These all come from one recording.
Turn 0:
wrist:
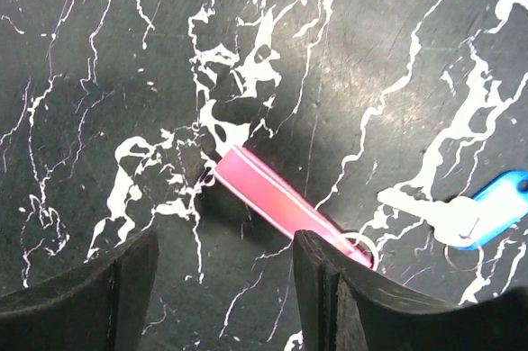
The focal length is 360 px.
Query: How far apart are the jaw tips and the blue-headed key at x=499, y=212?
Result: Approx. 13.5 cm.
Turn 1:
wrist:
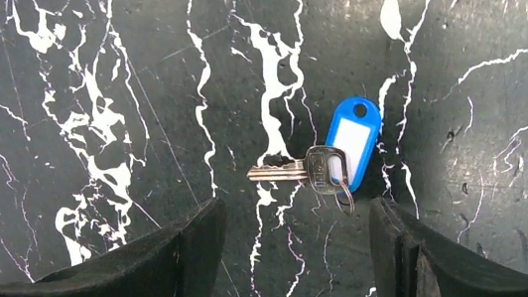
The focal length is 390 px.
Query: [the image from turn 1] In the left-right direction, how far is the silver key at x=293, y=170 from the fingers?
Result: 0.4 cm to the left.
